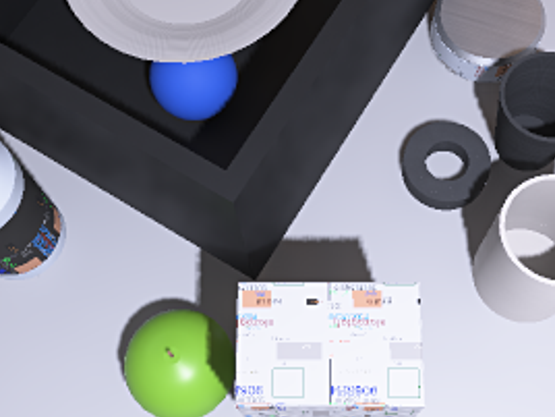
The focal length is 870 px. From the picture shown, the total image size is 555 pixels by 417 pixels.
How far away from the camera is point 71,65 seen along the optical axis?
2.331ft

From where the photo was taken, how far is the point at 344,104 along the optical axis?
24.16 inches

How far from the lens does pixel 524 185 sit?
549 mm

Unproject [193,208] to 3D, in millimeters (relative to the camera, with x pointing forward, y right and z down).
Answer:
(553, -53, 0)

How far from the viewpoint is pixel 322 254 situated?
65.0 centimetres

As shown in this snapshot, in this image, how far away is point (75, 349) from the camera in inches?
25.00

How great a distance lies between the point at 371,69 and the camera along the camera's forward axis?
0.63 metres

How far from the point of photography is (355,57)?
569mm

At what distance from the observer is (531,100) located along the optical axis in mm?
657

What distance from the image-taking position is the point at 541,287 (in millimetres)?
538
